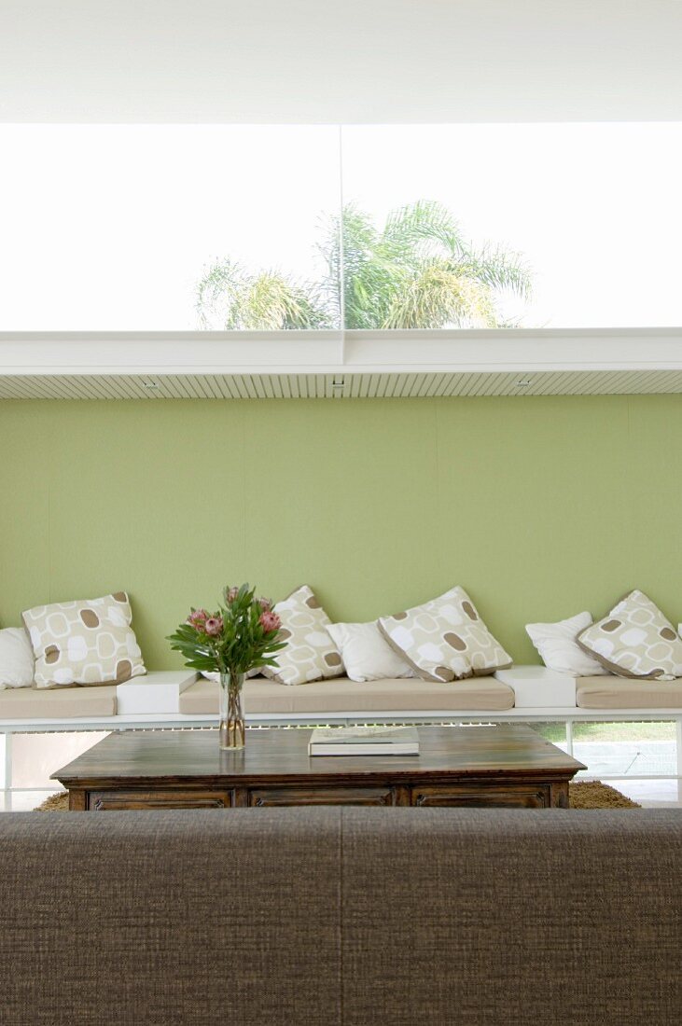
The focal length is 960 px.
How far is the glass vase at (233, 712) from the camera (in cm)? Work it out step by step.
Edges: (232, 674), (232, 751)
Real size: about 28.0 cm
Size in the image = 751 - 674 = 77 px
Distance = focal length * real size / size in the image = 960 * 28.0 / 77 = 349.1 cm
